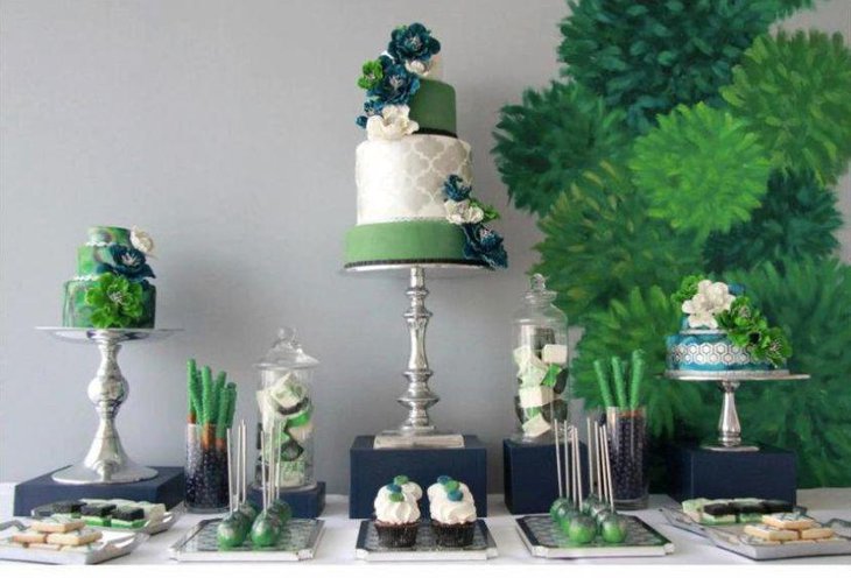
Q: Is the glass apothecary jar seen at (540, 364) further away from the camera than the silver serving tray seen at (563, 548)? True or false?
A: True.
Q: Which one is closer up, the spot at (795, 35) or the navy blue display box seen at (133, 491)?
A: The navy blue display box seen at (133, 491).
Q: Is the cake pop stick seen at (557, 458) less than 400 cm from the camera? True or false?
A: True.
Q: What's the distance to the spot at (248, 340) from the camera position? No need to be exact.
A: About 244 cm.
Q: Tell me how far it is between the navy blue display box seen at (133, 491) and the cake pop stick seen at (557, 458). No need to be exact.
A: About 68 cm.
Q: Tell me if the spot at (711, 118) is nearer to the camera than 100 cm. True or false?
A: False.
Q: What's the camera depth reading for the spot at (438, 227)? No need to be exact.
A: About 218 cm.
